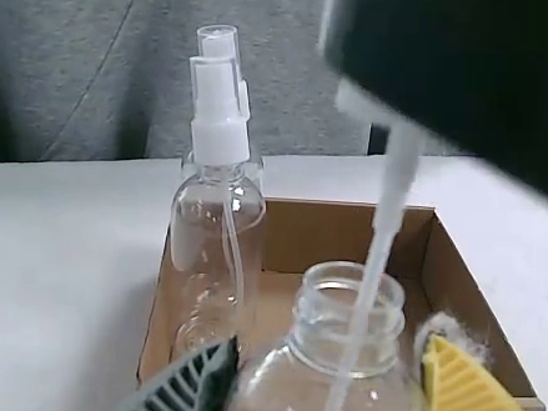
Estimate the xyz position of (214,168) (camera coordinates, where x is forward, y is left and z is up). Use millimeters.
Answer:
(246, 26, 16)

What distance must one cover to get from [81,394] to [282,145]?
303 millimetres

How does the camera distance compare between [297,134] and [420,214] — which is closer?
[420,214]

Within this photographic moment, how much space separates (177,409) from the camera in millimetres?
95

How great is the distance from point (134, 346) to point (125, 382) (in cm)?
2.4

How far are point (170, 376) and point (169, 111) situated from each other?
16.11 inches

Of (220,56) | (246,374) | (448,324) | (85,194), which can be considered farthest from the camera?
(85,194)

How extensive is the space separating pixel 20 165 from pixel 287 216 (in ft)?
0.772

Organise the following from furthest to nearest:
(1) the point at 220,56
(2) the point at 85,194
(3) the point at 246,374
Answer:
(2) the point at 85,194 → (1) the point at 220,56 → (3) the point at 246,374

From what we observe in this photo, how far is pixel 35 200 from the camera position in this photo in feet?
1.334

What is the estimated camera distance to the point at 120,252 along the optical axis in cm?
35.4

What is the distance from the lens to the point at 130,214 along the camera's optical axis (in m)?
0.395

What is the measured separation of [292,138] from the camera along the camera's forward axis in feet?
1.667

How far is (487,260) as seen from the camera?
0.357 metres

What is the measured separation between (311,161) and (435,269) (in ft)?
0.644

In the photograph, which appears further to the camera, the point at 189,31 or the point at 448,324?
the point at 189,31

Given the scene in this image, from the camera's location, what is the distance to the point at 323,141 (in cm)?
51.3

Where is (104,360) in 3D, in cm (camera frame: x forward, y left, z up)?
(27.7, 8.3, -7.6)

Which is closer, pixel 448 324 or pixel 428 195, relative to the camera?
pixel 448 324

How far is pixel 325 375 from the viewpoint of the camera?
104 mm

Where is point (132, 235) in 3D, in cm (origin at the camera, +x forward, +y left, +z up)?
(37.2, 9.2, -2.0)

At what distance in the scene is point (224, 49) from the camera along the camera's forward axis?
0.230 m

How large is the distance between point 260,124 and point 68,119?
16.0 centimetres
